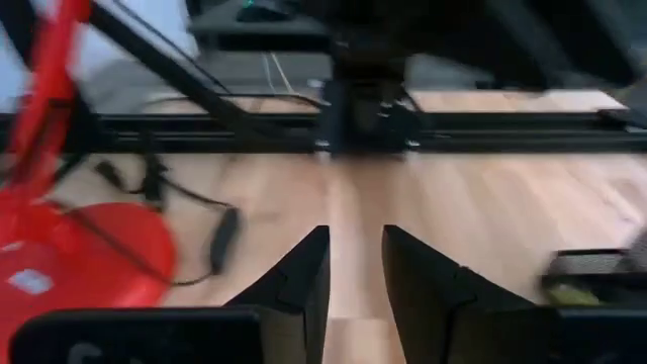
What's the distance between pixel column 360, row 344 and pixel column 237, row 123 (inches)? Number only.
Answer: 11.0
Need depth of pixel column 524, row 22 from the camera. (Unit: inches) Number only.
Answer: 5.4
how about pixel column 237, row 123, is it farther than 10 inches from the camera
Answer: Yep.
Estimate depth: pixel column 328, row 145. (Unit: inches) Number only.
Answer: 15.2
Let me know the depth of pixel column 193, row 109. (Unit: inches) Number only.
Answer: 19.9
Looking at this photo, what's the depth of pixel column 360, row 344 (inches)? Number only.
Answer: 9.0
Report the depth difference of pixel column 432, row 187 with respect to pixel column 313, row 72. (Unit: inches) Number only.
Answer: -13.4
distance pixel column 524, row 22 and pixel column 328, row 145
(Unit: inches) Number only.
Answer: 10.4
